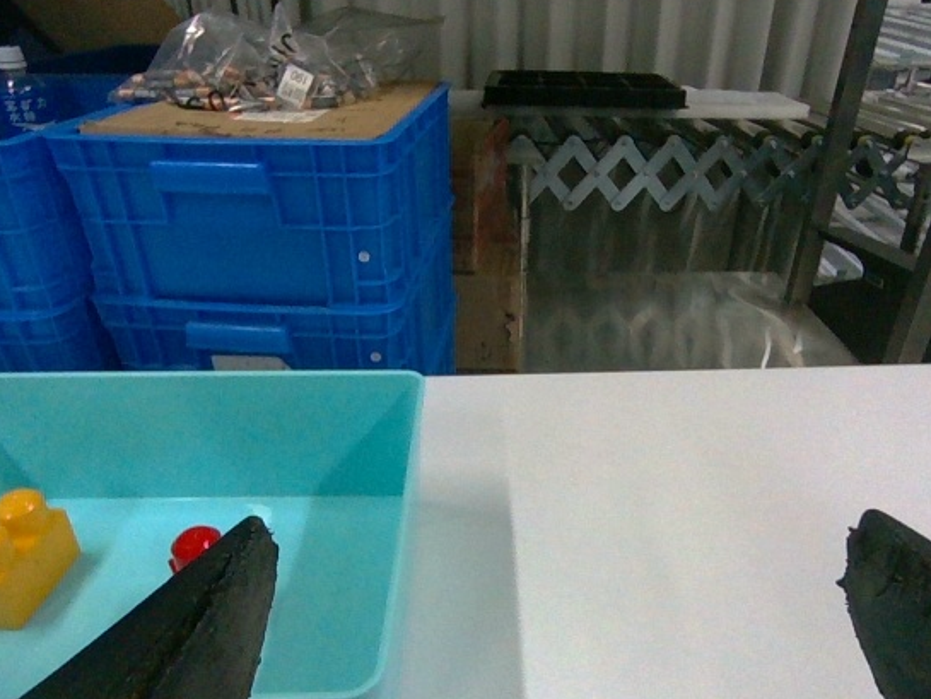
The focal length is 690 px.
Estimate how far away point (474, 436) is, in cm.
57.5
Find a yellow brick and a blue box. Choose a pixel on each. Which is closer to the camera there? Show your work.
Yellow brick: pixel (11, 561), depth ≈ 38.1 cm
Blue box: pixel (281, 221), depth ≈ 63.2 cm
Depths: 38.1 < 63.2
Closer: yellow brick
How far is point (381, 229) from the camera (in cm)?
64.1
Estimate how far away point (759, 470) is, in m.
0.55
